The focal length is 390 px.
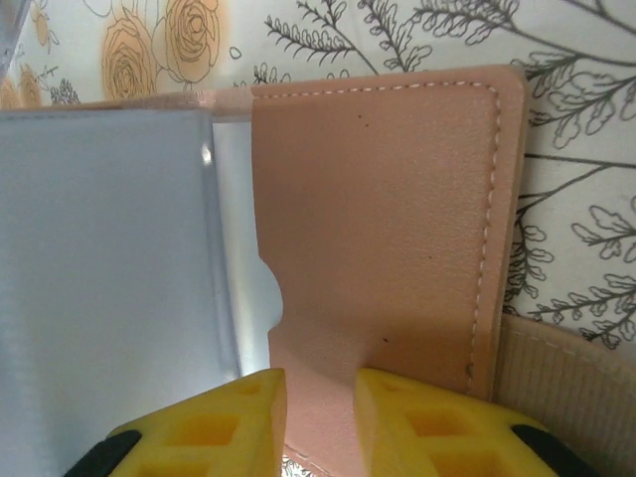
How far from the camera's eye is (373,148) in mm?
75

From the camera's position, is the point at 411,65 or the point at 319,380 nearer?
the point at 411,65

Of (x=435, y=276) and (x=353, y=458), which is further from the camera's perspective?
(x=353, y=458)

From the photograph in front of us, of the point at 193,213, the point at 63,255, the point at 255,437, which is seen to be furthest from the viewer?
the point at 193,213

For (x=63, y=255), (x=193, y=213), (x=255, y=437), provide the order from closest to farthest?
1. (x=255, y=437)
2. (x=63, y=255)
3. (x=193, y=213)

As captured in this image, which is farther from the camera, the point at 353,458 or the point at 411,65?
the point at 353,458

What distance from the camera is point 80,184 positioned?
0.271 feet

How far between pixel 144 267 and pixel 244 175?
3.4 cm

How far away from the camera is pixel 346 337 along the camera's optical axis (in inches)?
3.56

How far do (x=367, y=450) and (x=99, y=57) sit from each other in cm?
16.0

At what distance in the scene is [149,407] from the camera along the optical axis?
99 millimetres

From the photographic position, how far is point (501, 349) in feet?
0.237

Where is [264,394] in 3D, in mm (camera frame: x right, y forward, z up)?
(-11, 76, -31)

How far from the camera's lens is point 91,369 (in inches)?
3.46

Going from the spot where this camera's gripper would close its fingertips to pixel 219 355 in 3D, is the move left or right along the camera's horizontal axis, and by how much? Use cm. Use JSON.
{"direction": "left", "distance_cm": 3.2}

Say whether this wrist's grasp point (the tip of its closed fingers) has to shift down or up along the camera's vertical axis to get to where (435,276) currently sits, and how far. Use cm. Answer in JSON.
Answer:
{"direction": "up", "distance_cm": 2.8}

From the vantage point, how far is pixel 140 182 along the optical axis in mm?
92

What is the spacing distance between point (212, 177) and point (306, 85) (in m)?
0.040

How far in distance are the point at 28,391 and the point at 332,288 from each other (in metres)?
0.067

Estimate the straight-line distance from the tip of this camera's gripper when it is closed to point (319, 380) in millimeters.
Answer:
6

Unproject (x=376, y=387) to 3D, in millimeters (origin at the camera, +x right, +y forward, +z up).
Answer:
(11, 79, -30)

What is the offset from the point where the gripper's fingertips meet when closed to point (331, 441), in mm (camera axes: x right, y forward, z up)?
(2, 9, -18)

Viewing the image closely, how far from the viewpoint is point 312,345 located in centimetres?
9.8

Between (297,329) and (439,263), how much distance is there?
0.143ft

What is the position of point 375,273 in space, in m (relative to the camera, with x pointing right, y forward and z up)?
(0.011, 0.081, -0.007)

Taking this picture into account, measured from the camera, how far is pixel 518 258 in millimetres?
67

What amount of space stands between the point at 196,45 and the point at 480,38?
0.261 feet
